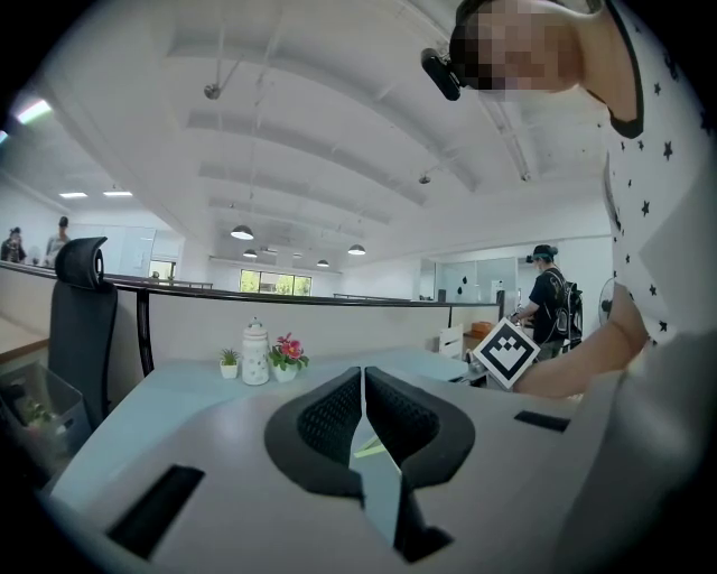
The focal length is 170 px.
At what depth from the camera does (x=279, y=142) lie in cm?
224.7

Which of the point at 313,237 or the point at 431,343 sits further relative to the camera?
the point at 313,237

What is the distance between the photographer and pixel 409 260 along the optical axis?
4.98 meters

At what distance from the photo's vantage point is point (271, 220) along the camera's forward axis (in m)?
5.13

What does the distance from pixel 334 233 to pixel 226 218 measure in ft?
11.93

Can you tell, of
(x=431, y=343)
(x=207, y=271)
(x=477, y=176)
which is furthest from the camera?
(x=207, y=271)

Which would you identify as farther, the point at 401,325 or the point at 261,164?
the point at 261,164

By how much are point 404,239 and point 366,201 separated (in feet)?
5.38

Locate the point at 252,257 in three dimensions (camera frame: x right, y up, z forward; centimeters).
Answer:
(-380.4, 95.0, 533.6)

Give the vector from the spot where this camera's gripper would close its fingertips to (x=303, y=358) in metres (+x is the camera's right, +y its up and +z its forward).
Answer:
(-0.187, -0.179, 0.377)

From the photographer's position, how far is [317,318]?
27.62 inches

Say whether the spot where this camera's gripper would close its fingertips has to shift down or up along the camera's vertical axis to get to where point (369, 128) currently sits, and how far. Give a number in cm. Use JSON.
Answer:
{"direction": "up", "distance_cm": 258.4}

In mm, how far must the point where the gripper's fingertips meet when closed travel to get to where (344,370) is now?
560

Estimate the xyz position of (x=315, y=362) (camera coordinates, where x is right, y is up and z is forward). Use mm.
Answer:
(-181, -319, 634)

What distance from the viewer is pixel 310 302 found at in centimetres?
69.7

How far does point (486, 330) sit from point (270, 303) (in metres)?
1.89

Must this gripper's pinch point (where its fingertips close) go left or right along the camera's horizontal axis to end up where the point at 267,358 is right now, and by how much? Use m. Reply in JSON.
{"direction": "left", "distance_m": 0.287}

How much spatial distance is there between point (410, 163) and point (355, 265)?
4.02m

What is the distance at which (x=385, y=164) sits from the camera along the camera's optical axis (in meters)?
3.02

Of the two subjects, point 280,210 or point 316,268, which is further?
point 316,268

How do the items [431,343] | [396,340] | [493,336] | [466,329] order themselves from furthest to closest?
[466,329] > [431,343] > [396,340] > [493,336]

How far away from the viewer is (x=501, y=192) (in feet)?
8.98

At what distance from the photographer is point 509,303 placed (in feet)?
12.33

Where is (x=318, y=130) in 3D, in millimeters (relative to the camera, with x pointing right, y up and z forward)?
(-700, 2602, 2219)

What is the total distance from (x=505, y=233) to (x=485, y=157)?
154.5cm

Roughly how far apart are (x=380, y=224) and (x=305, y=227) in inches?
103.23

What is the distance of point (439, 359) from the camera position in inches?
29.93
